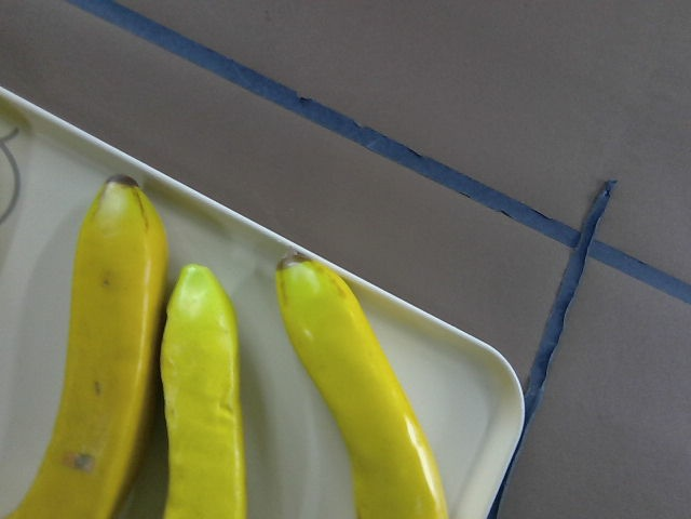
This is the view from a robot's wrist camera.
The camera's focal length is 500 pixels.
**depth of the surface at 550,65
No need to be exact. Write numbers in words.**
eleven inches

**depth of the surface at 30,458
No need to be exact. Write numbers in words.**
eight inches

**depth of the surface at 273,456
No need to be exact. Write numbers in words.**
nine inches

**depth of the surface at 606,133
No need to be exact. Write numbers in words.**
eleven inches

